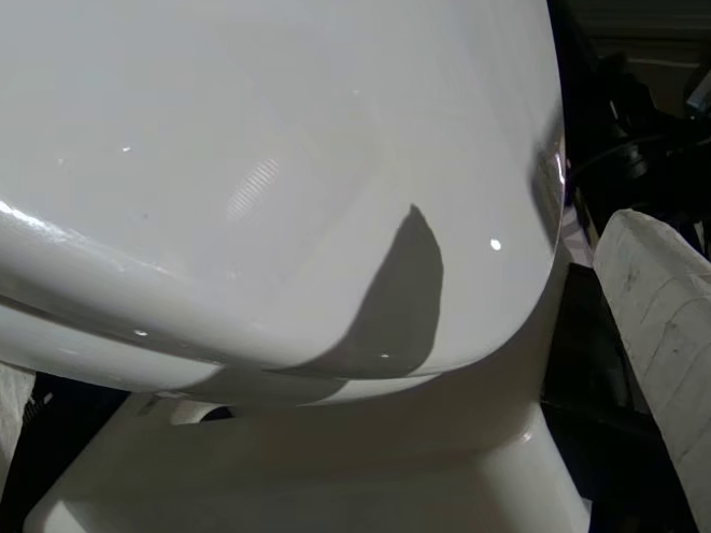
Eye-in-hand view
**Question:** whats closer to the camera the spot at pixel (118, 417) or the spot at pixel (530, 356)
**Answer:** That's the spot at pixel (530, 356).

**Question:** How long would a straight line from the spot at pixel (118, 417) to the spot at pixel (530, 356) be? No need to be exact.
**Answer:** About 226mm apart.

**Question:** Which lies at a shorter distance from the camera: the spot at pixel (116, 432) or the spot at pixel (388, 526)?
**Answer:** It looks like the spot at pixel (388, 526) is nearer.

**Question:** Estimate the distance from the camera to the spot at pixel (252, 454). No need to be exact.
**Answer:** Roughly 292mm from the viewpoint.

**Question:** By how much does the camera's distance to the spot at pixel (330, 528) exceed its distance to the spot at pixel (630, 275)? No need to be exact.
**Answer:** 145mm.

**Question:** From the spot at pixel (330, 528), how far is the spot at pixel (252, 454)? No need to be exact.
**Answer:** It's about 45mm.

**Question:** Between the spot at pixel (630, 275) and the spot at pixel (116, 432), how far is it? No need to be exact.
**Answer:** About 298mm apart.

